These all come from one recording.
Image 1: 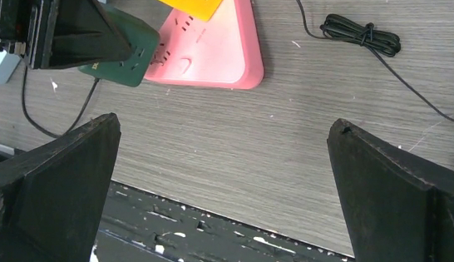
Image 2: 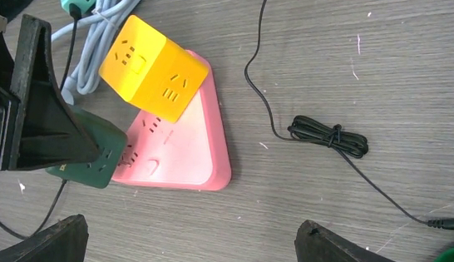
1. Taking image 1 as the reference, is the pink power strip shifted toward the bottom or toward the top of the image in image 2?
toward the bottom
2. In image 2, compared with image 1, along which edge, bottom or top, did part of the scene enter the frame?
top
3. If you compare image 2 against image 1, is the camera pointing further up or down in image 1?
down
